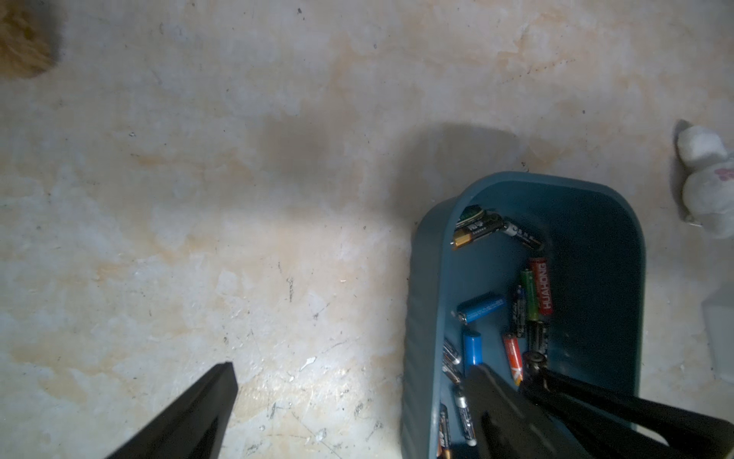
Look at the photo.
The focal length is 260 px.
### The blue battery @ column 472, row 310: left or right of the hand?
Right.

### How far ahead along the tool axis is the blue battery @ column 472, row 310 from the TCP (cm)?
10.3 cm.

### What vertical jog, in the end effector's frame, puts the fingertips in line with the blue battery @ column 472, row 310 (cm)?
6.7 cm down.

